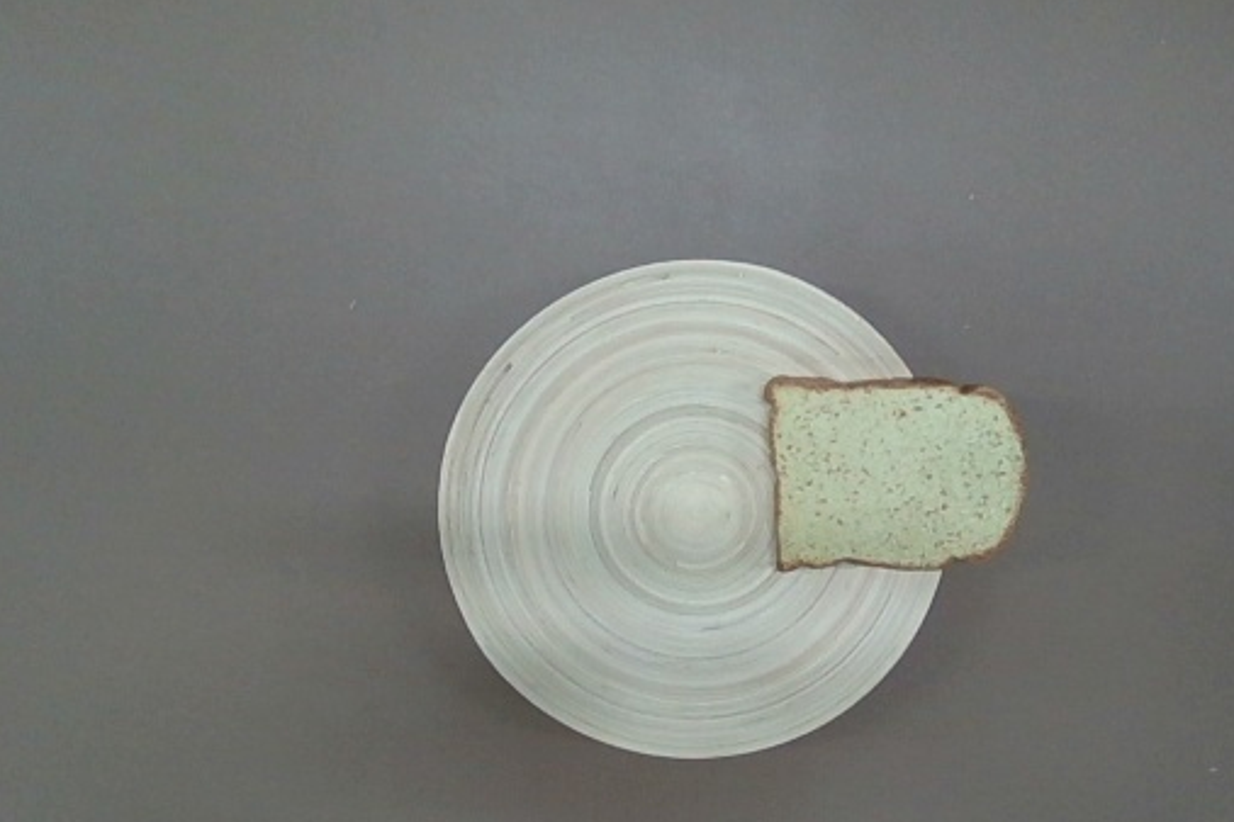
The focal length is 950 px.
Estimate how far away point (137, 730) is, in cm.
61.0
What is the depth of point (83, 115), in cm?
53.4
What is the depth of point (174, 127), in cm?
53.7
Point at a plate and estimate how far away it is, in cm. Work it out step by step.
Location: (634, 550)
Edges: (644, 268), (720, 758)
Size in the image = sqrt((720 - 644)^2 + (758 - 268)^2) = 496 px
Actual size: about 29.7 cm
Depth = focal length * actual size / size in the image = 950 * 29.7 / 496 = 56.9 cm
